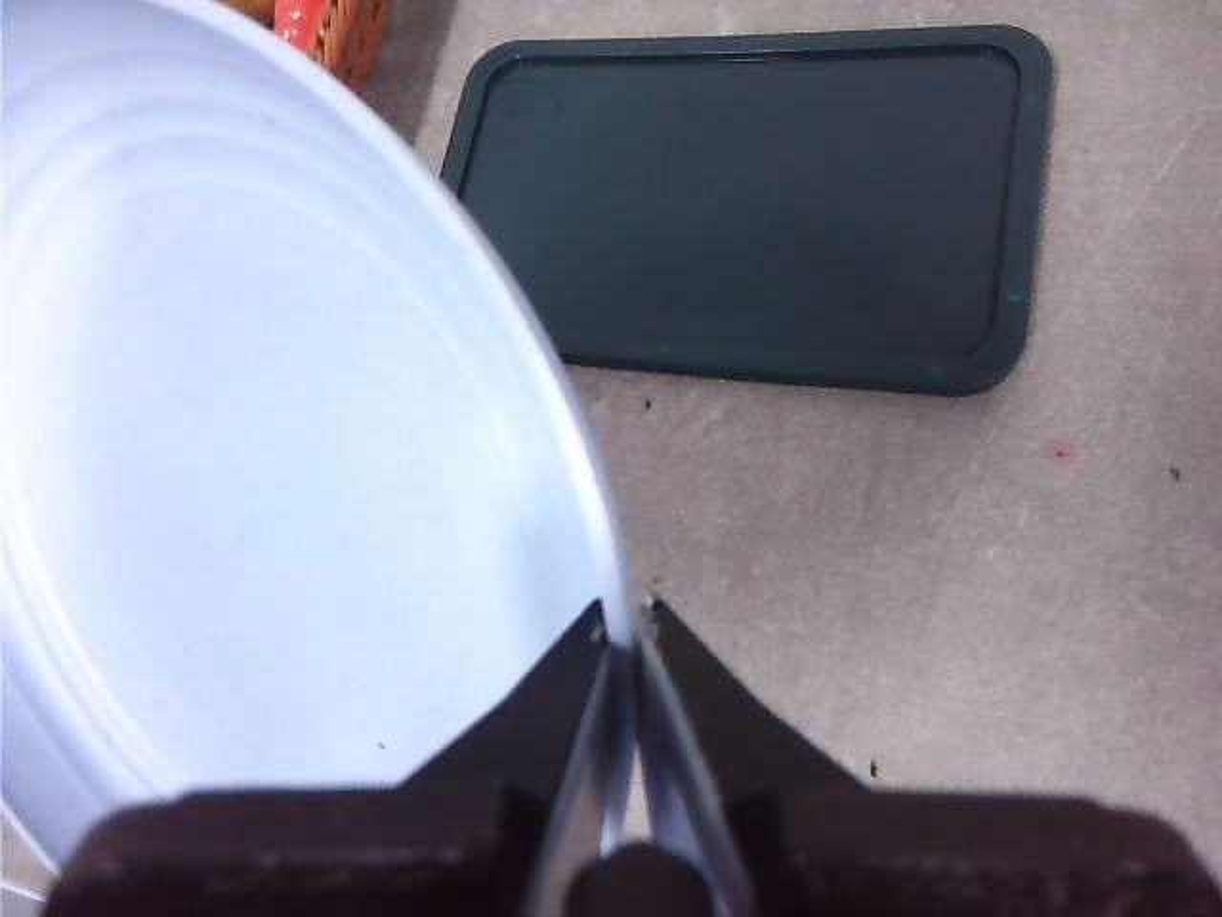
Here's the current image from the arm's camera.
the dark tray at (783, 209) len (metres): 0.267
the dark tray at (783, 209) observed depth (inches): 14.6
